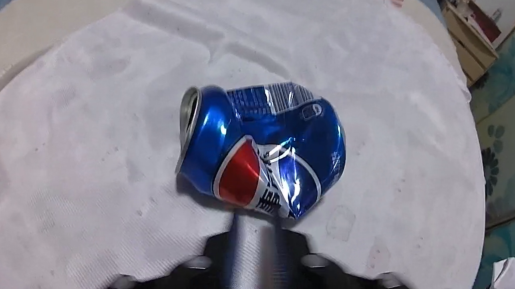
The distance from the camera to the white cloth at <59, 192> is 12.4cm.
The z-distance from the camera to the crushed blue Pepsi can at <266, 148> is 13.2cm.
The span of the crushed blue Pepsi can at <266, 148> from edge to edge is 9.4cm.
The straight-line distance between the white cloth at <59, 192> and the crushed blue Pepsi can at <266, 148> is 13.7cm.
